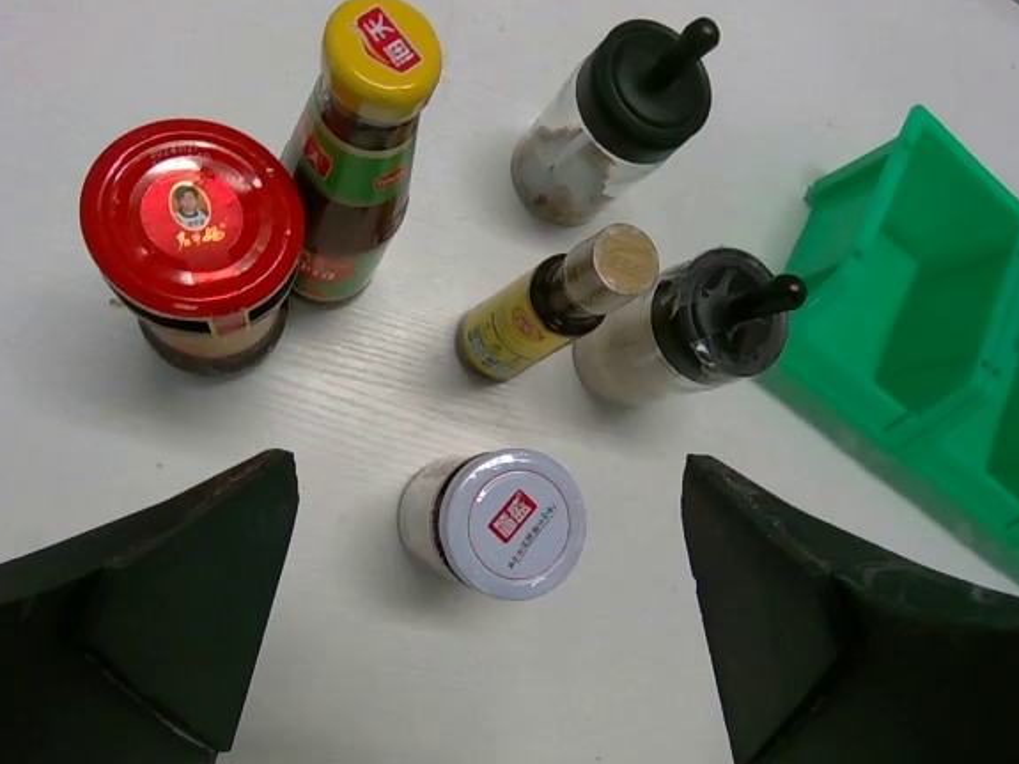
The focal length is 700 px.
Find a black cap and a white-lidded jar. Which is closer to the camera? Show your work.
Black cap: at (644, 96), depth ≈ 31.8 cm
White-lidded jar: at (495, 522), depth ≈ 27.8 cm
Compare the depths: 27.8 < 31.8
Answer: white-lidded jar
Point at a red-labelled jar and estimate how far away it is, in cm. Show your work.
Location: (192, 213)
Edges: (120, 297), (292, 178)
Apparent size = √((292 - 120)² + (297 - 178)²) = 209 px
Real size ≈ 6.5 cm
Distance from the camera = focal length × real size / apparent size = 700 × 6.5 / 209 = 21.8 cm
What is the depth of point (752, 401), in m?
0.449
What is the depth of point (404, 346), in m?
0.374
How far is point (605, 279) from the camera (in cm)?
24.7
